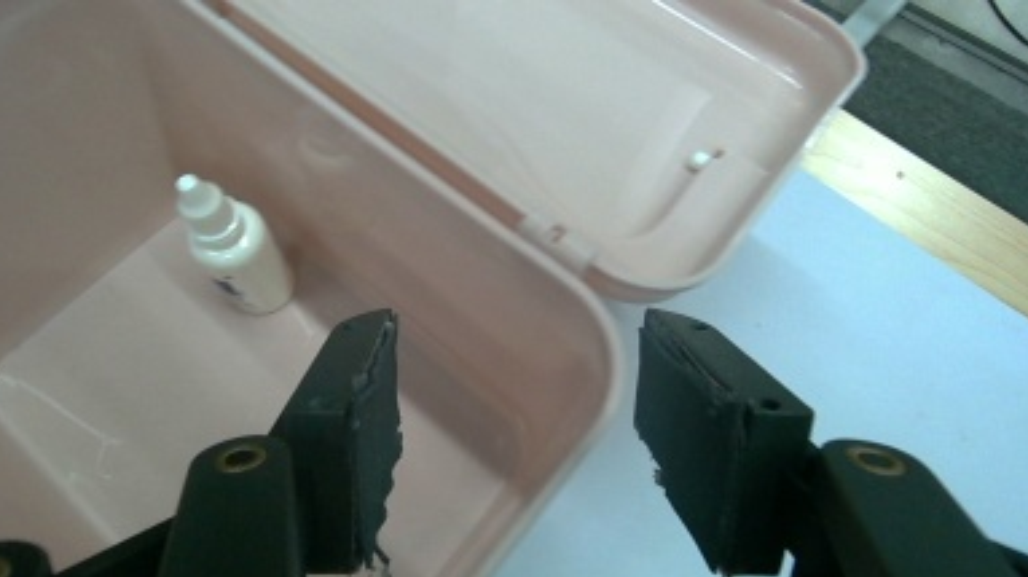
- the bottle at (x=234, y=248) width: 30 mm
- depth to the bottle at (x=234, y=248): 221 mm
- 3D distance between the lid at (x=613, y=116) and the glossy pink plastic box at (x=84, y=366): 245 mm
- closer to viewer the glossy pink plastic box at (x=84, y=366) vs the lid at (x=613, y=116): the lid
